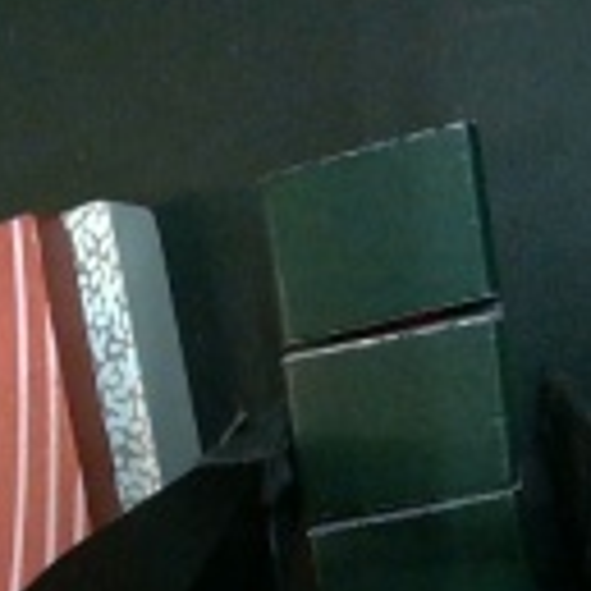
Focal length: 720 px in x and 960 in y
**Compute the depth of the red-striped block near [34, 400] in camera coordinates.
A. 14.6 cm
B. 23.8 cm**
A

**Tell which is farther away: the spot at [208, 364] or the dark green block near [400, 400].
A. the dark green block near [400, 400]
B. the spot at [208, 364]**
B

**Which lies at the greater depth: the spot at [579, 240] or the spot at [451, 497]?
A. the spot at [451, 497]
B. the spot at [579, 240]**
B

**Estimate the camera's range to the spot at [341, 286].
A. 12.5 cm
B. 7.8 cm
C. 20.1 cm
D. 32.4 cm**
A

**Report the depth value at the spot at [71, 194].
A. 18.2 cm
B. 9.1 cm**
A

